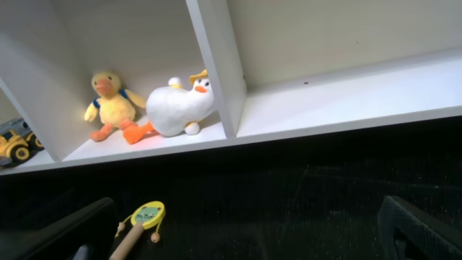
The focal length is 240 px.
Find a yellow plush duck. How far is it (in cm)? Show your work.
Location: (112, 104)
Edges: (90, 104), (135, 113)
Size in pixels = √((135 - 90)² + (113 - 104)²) = 46 px
Actual size ≈ 8.7 cm
Depth = focal length · actual size / size in pixels = 240 · 8.7 / 46 = 45.4 cm
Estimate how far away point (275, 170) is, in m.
0.377
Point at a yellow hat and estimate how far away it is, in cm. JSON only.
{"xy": [201, 75], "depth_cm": 35.2}
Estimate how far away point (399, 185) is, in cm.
29.1
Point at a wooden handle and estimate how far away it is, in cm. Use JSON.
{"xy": [133, 235], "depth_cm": 31.0}
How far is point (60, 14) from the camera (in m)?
0.435
